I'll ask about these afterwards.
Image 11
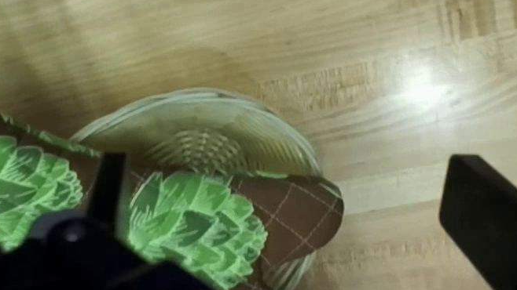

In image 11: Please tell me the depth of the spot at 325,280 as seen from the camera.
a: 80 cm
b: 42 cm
b
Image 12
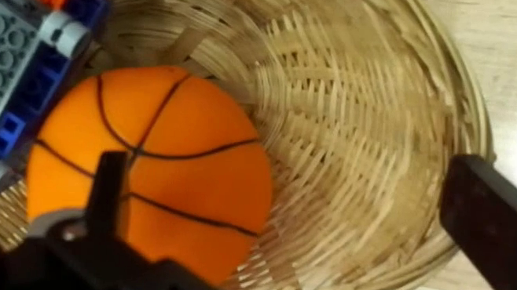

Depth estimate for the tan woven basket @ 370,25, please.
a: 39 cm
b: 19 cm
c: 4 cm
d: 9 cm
b
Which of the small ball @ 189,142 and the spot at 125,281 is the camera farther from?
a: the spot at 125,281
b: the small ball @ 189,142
b
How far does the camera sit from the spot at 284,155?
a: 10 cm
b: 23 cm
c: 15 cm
b
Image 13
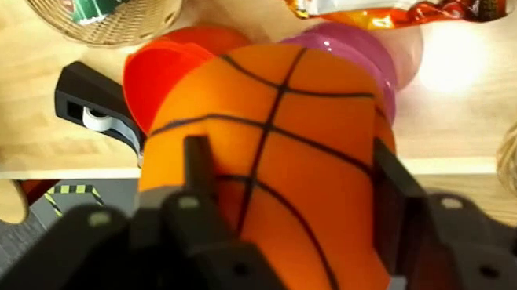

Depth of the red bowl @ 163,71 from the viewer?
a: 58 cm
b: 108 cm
a
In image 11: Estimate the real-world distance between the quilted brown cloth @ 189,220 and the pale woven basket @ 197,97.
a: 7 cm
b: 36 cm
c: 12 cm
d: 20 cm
a
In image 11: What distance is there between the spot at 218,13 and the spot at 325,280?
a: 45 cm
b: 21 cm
b
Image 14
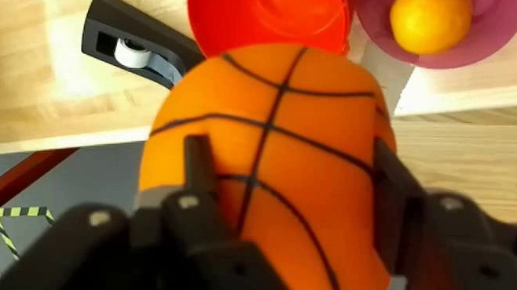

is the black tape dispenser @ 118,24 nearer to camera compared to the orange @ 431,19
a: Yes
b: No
b
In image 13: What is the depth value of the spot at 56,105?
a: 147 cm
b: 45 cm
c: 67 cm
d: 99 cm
c
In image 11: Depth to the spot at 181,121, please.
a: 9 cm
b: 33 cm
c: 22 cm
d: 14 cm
b
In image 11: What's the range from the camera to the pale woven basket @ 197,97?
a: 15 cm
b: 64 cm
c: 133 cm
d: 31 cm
d
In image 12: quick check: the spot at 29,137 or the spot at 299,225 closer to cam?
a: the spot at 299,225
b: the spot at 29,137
b
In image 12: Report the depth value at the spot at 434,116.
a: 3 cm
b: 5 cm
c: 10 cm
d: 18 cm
d
